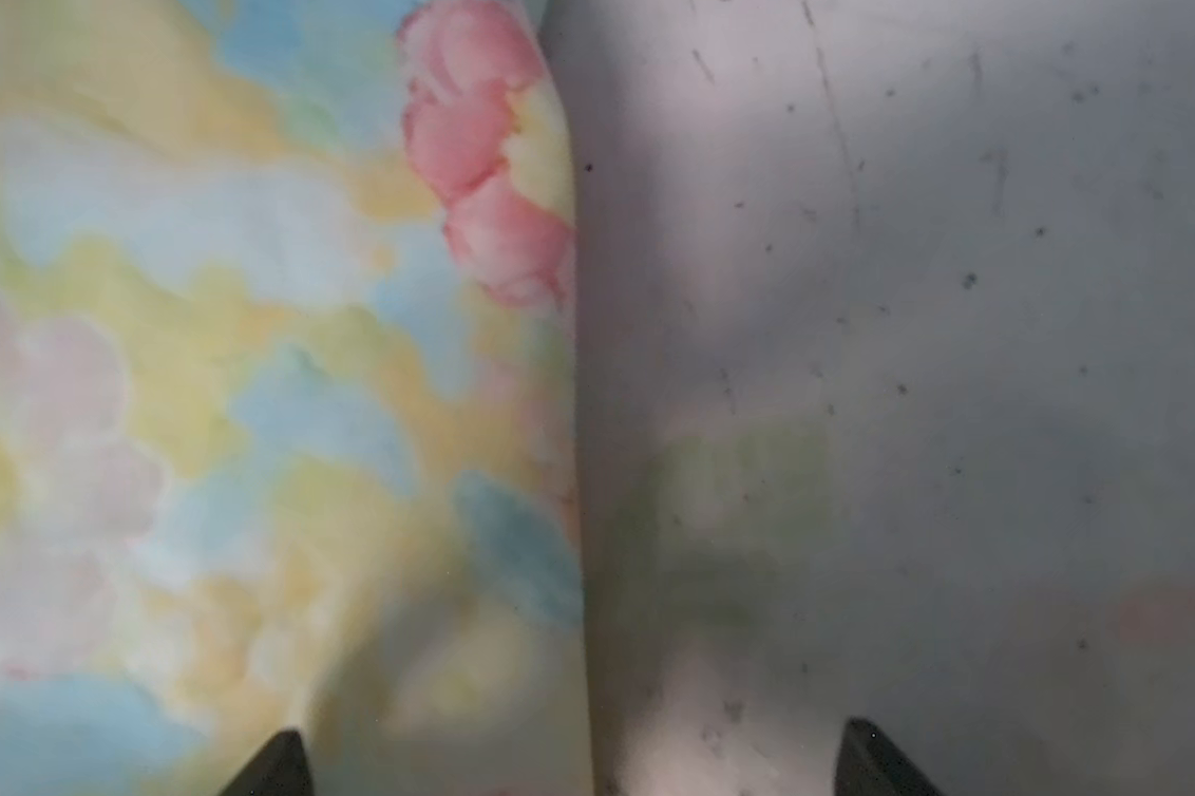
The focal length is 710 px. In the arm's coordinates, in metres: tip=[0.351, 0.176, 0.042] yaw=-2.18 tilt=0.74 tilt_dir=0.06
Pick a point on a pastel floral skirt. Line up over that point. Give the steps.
Pastel floral skirt: pixel (56, 187)
Where the gripper would land: (637, 696)
Offset right in the image ≈ -0.045 m
Offset up in the image ≈ 0.068 m
Image right, in the arm's axes = (cos(yaw), sin(yaw)) = (cos(-2.18), sin(-2.18)) = (-0.572, -0.820)
Image up, in the arm's axes = (-sin(yaw), cos(yaw)) = (0.820, -0.572)
Move = offset right * image right + offset up * image up = -0.045 * (-0.572, -0.820) + 0.068 * (0.820, -0.572) = (0.082, -0.002) m
Target = tip + move = (0.351, 0.176) + (0.082, -0.002) = (0.433, 0.174) m
Distance to move = sqrt(0.082^2 + (-0.002)^2) = 0.082 m
Lined up to begin with (within 0.02 m)? 0.082 >= 0.02, so no
